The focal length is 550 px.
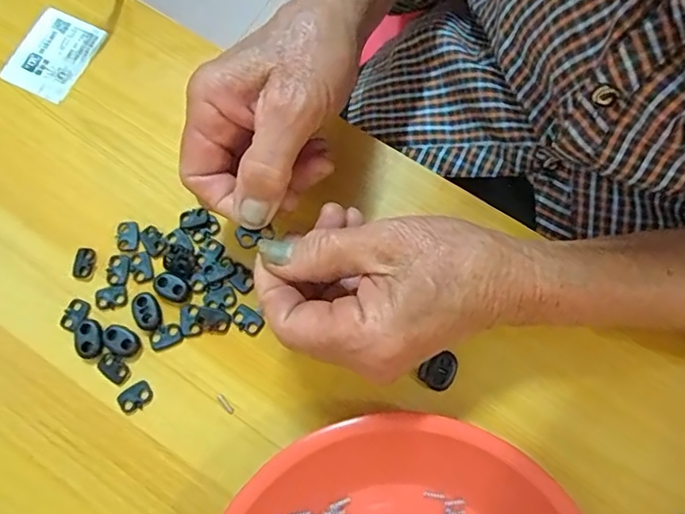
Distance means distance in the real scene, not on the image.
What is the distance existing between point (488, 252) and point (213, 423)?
6.89 inches

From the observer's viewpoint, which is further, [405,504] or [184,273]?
[184,273]

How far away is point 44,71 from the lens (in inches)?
14.36

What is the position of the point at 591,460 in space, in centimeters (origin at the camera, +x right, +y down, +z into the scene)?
(12.9, 10.5, 28.2)

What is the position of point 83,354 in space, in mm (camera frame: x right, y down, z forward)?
(-145, 55, 312)

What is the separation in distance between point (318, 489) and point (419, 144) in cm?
22.6

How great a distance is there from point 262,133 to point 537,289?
0.142 m

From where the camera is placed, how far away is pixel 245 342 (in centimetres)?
31.2

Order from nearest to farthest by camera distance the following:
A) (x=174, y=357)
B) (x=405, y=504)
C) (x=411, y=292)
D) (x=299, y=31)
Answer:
(x=411, y=292) → (x=299, y=31) → (x=405, y=504) → (x=174, y=357)

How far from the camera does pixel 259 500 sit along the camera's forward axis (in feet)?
0.879

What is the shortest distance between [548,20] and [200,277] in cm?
23.4

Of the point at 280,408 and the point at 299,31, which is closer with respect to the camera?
the point at 299,31

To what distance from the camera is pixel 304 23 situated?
0.257 m

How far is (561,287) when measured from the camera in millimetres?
244

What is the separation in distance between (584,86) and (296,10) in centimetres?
14.7

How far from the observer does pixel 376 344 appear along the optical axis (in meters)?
0.225

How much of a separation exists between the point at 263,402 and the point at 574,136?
0.217m

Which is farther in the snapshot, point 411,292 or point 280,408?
point 280,408

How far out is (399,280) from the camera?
232mm

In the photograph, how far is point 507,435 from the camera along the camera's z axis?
0.939 ft

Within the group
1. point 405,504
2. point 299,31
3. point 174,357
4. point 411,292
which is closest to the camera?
point 411,292

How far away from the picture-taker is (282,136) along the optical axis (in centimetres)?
24.9

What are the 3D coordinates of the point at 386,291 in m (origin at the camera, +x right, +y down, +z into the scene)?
(0.019, 0.015, 0.232)
